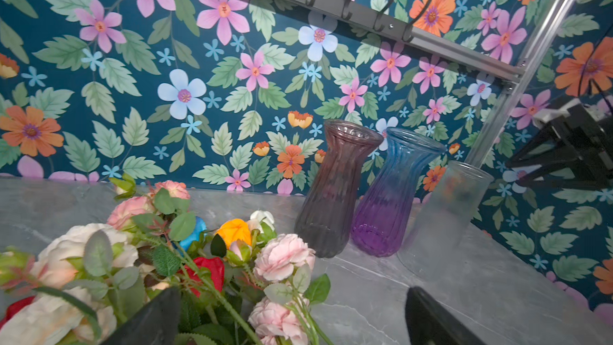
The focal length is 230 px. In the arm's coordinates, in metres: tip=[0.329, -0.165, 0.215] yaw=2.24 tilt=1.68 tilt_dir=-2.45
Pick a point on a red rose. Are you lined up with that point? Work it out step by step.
Red rose: at (216, 274)
Going straight down, the gripper lands: below the image
Error right in the image ≈ -0.059 m
Error up in the image ≈ 0.160 m
Image right, in the arm's axes = (cos(yaw), sin(yaw)) = (cos(2.24), sin(2.24)) = (-0.620, 0.784)
Image up, in the arm's axes = (-sin(yaw), cos(yaw)) = (-0.784, -0.620)
Move = error right × image right + error up × image up = -0.059 × (-0.620, 0.784) + 0.160 × (-0.784, -0.620) = (-0.089, -0.145) m
New position = tip + move = (0.329, -0.165) + (-0.089, -0.145) = (0.240, -0.310) m
Length of the move = √((-0.089)² + (-0.145)²) = 0.170 m
Lined up (within 0.02 m)? 0.170 ≥ 0.02, so no
